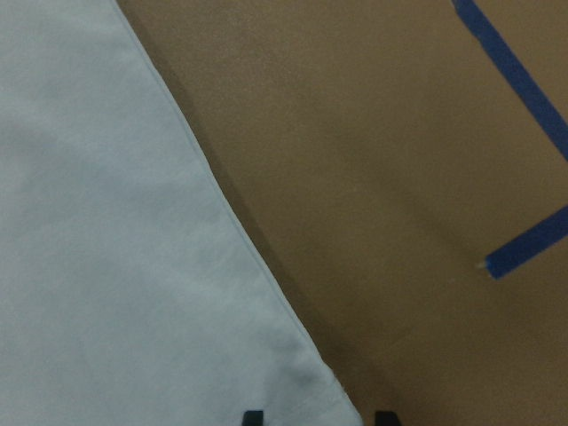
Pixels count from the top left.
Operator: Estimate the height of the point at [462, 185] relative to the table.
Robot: 0.0 cm
